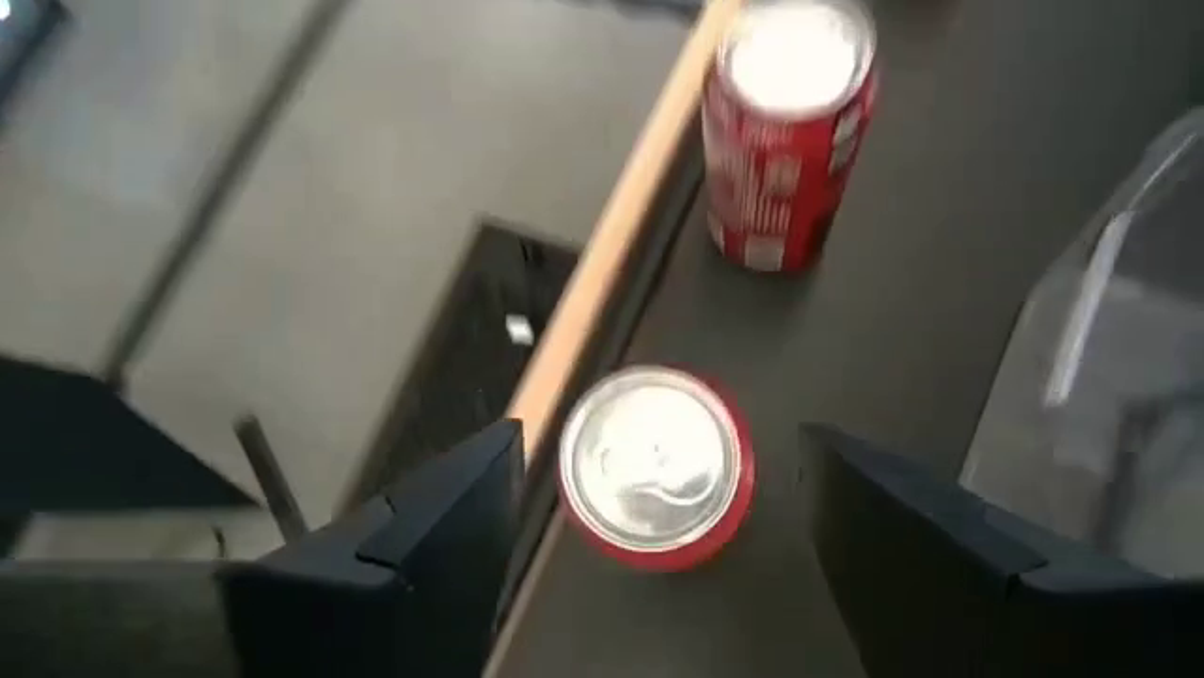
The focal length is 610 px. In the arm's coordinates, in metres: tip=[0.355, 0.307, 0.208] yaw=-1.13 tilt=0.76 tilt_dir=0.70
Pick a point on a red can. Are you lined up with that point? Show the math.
Red can: pixel (657, 468)
Spot straight below the gripper: (709, 507)
Error right in the image: about -0.015 m
Error up in the image: about 0.013 m
Image right, in the arm's axes = (cos(yaw), sin(yaw)) = (cos(-1.13), sin(-1.13)) = (0.427, -0.904)
Image up, in the arm's axes = (-sin(yaw), cos(yaw)) = (0.904, 0.427)
Move = error right * image right + error up * image up = -0.015 * (0.427, -0.904) + 0.013 * (0.904, 0.427) = (0.005, 0.019) m
Goal = tip + move = (0.355, 0.307) + (0.005, 0.019) = (0.360, 0.326) m
Distance to move = sqrt(0.005^2 + 0.019^2) = 0.01965 m
Lined up (within 0.02 m)? 0.01965 < 0.02, so yes
